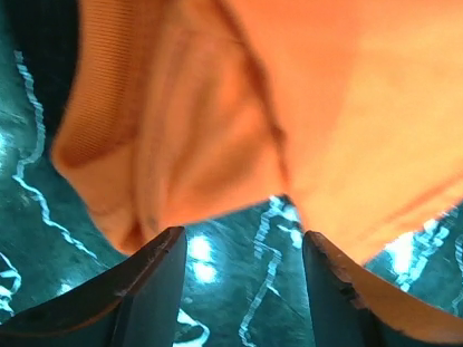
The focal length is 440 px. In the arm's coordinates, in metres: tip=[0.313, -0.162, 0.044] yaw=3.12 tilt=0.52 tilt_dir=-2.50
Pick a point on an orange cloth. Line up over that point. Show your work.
Orange cloth: pixel (379, 66)
Where the gripper would land: (215, 196)
Error right in the picture ≈ 0.063 m
Error up in the picture ≈ 0.047 m
Picture right, in the arm's axes = (cos(yaw), sin(yaw)) = (cos(3.12), sin(3.12)) = (-1.000, 0.022)
Picture up, in the arm's axes = (-sin(yaw), cos(yaw)) = (-0.022, -1.000)
Move = error right · picture right + error up · picture up = 0.063 · (-1.000, 0.022) + 0.047 · (-0.022, -1.000) = (-0.064, -0.046) m
New position = tip + move = (0.313, -0.162) + (-0.064, -0.046) = (0.249, -0.208) m
Length of the move = √((-0.064)² + (-0.046)²) = 0.079 m
Lined up before moving (within 0.02 m)? 0.079 ≥ 0.02, so no
